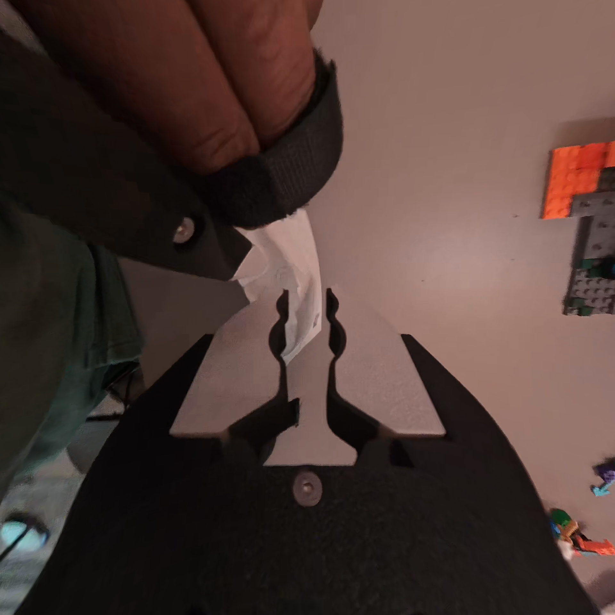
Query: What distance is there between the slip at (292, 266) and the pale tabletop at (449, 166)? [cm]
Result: About 15 centimeters.
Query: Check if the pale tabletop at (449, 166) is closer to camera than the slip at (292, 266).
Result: No.
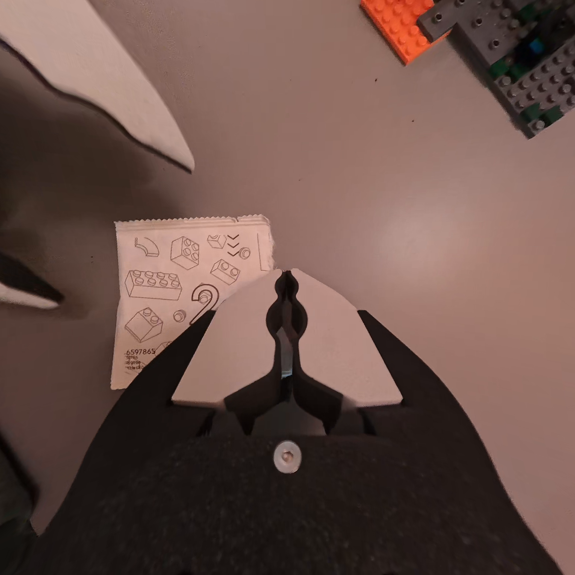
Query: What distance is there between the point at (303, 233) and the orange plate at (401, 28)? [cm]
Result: About 13 centimeters.
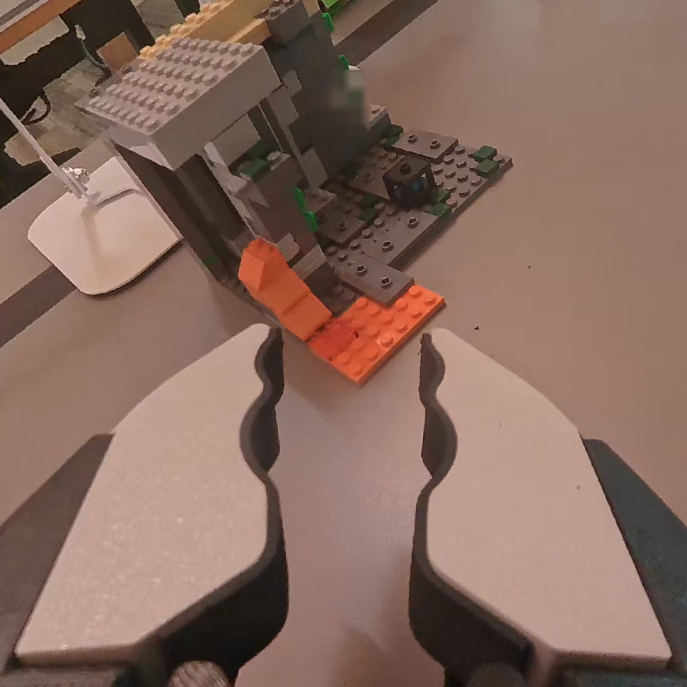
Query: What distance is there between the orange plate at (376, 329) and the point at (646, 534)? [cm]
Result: About 15 centimeters.
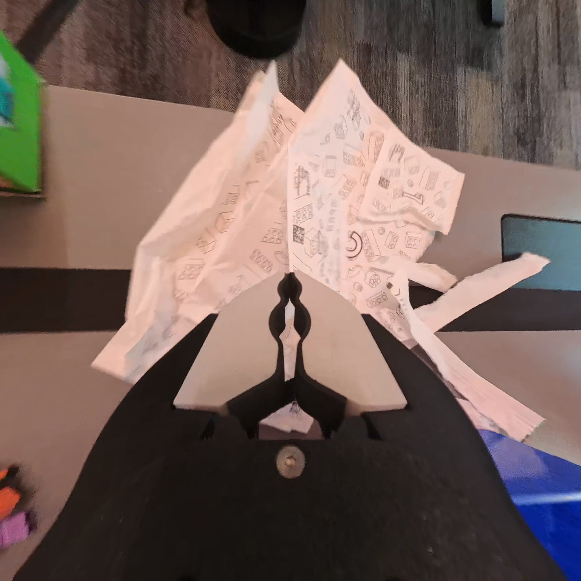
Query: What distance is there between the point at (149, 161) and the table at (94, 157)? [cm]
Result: About 4 centimeters.
